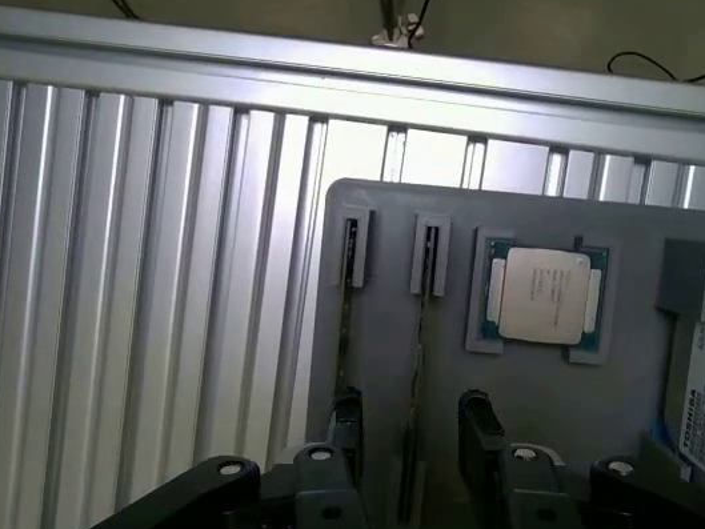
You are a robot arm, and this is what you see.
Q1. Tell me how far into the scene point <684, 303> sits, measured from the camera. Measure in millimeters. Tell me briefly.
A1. Point <684, 303> sits 218 millimeters from the camera.

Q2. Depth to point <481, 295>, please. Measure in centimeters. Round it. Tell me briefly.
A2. Point <481, 295> appears at a camera distance of 24 centimeters.

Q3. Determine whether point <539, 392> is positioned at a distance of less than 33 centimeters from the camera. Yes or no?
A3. yes

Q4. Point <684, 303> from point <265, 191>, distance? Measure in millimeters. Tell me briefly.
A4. Point <684, 303> and point <265, 191> sit about 198 millimeters from each other.

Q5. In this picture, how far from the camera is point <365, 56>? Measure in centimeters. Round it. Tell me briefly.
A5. Looking through the camera, point <365, 56> is about 26 centimeters away.

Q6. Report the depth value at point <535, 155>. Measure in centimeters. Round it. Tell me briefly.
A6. Point <535, 155> is at a depth of 25 centimeters.

